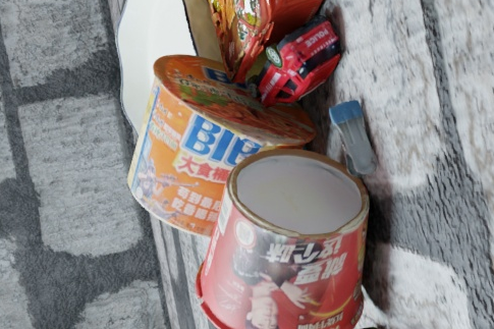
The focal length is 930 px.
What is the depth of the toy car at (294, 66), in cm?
74.5
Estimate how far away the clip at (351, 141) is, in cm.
68.3
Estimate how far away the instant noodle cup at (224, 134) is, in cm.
81.4
